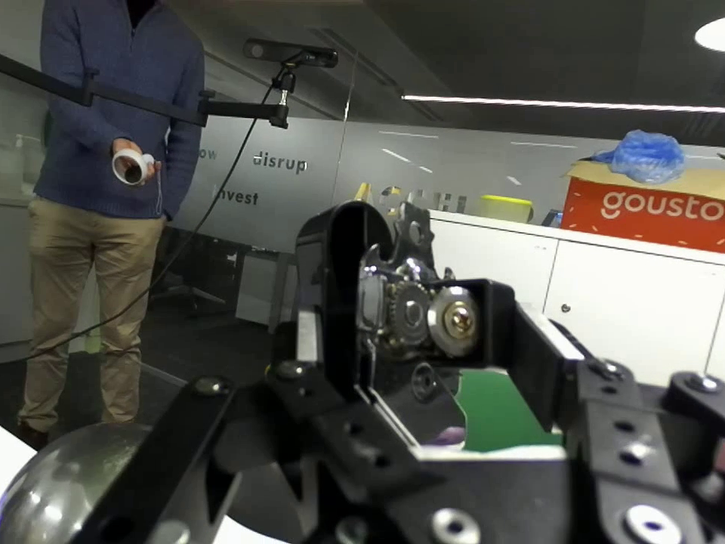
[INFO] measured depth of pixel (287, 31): 4.33 m
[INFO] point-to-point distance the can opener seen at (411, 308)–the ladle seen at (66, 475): 0.15 m
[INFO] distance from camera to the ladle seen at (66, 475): 0.19 m
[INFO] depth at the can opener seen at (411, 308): 0.16 m
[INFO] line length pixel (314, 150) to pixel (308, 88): 2.88 m
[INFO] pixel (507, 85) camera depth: 4.53 m
